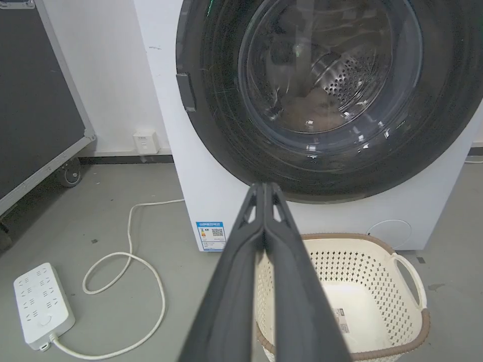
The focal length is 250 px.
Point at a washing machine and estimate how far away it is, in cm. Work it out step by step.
Pixel: (323, 93)
Edges: (165, 125), (478, 125)
Apparent size = 478 − 165 = 313 px
Physical size ≈ 60.1 cm
Depth = focal length × physical size ÷ apparent size = 250 × 60.1 ÷ 313 = 48.0 cm
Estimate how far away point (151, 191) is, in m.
0.994
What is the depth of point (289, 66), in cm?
44.8
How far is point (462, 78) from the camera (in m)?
0.374
